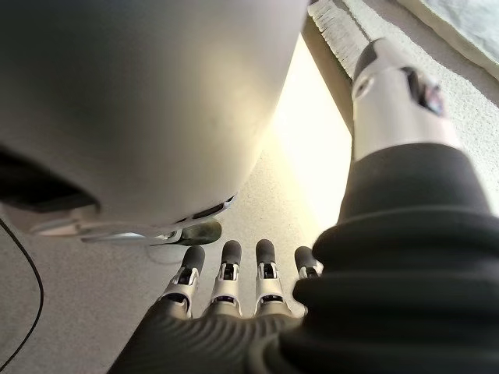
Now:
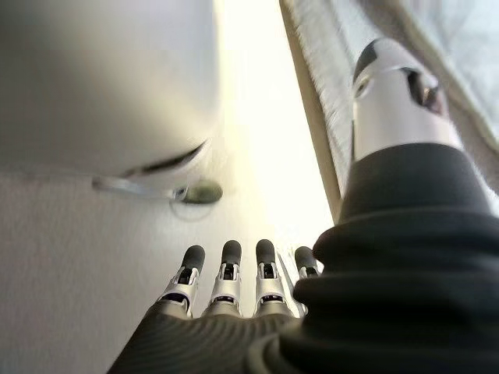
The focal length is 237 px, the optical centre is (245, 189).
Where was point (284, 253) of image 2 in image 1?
hidden
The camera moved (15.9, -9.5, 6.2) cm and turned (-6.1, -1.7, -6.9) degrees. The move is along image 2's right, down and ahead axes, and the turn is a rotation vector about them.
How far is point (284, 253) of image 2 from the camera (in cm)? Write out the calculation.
Same point in image 1: hidden, so can't triangulate
Depth by eye ≈ 57.4 cm
